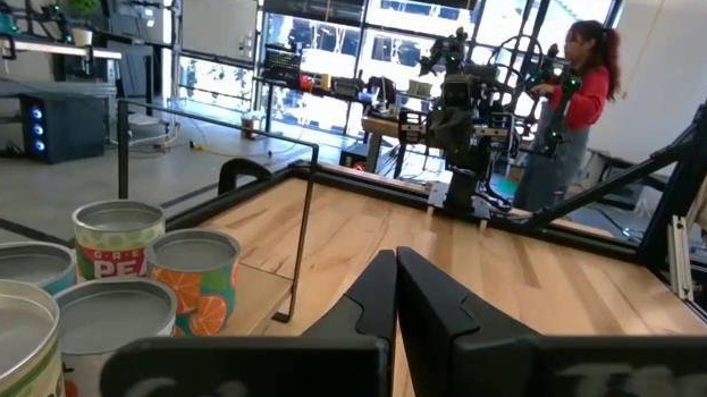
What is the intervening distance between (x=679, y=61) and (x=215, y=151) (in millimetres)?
4586

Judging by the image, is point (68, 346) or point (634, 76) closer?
point (68, 346)

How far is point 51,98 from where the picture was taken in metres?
2.821

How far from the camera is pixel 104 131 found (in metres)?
3.309

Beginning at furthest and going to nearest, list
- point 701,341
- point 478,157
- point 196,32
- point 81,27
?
1. point 196,32
2. point 81,27
3. point 478,157
4. point 701,341

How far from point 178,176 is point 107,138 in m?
0.941

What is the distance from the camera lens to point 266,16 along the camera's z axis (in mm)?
4275

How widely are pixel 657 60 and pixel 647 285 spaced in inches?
153.73

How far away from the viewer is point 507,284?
20.46 inches

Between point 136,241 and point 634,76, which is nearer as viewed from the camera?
point 136,241

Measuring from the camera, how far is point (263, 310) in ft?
1.012

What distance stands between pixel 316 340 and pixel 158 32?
186.26 inches

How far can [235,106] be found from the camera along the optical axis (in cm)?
451.1

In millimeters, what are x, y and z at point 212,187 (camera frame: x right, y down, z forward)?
(-1163, -88, 3057)

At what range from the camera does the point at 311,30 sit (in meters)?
4.305

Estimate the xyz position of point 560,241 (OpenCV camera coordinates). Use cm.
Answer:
(40.3, 8.3, 70.7)

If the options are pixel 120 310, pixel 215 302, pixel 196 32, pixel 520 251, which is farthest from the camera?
pixel 196 32

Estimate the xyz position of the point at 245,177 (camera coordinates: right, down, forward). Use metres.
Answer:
(-0.210, -0.041, 0.722)

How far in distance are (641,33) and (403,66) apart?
7.697 feet

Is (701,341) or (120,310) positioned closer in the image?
(701,341)

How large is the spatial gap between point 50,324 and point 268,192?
57.7cm

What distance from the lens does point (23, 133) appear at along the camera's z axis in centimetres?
288.6

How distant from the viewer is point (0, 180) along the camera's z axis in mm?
2502
